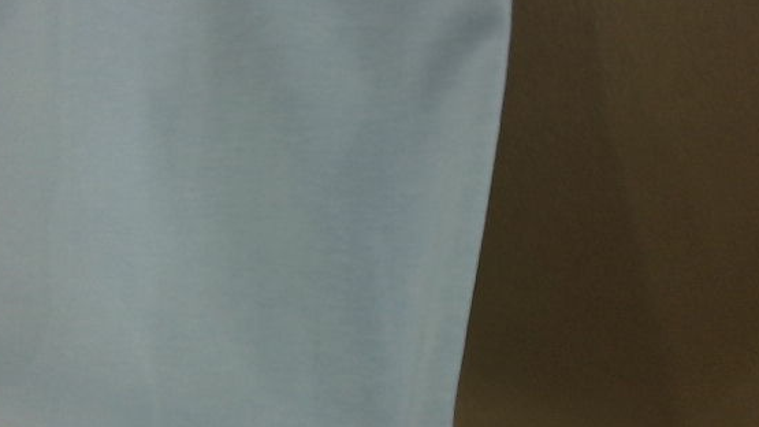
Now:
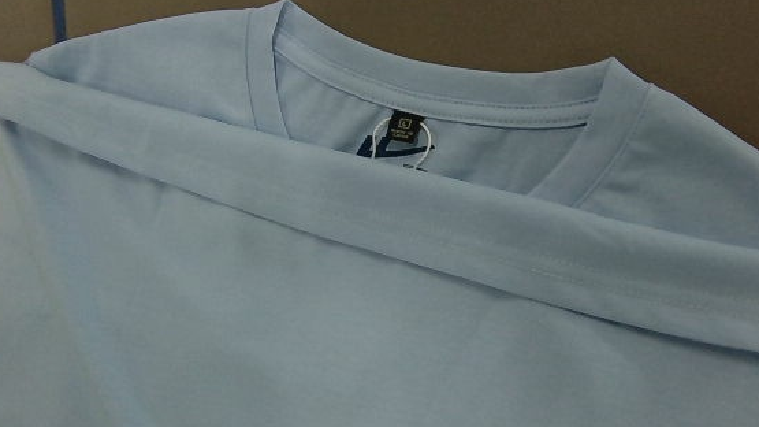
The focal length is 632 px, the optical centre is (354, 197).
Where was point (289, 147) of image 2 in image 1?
out of view
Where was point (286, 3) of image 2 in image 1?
out of view
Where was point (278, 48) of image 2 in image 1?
out of view
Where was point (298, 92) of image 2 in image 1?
out of view
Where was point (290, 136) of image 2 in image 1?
out of view
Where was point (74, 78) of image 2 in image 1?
out of view
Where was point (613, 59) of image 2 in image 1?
out of view
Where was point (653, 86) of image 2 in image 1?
out of view
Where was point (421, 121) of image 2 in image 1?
out of view
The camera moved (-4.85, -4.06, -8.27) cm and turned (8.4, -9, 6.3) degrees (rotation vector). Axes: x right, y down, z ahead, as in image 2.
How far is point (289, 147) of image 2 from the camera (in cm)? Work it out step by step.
Same point in image 1: out of view, so can't triangulate
Depth by eye ≈ 31.8 cm
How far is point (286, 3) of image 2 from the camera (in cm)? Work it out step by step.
Same point in image 1: out of view, so can't triangulate
Depth by eye ≈ 32.4 cm
